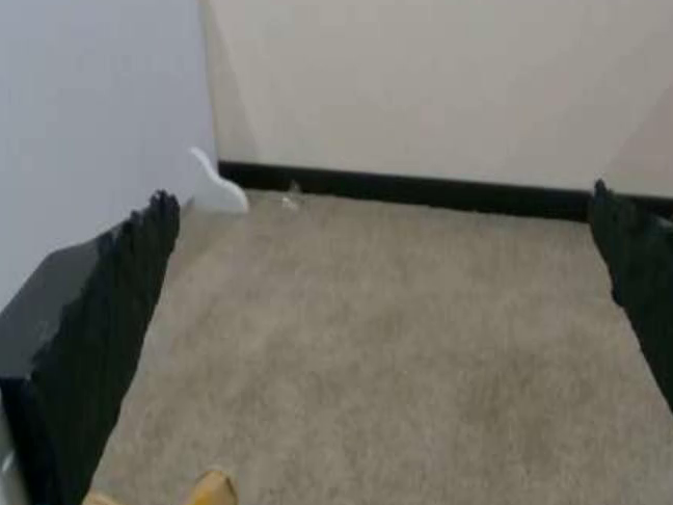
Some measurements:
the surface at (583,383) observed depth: 63.1 centimeters
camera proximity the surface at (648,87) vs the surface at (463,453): The surface at (463,453)
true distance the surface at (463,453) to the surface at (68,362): 53.8 centimeters
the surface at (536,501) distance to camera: 50.9 centimeters
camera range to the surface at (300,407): 63.4 centimeters
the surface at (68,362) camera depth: 7.9 centimeters
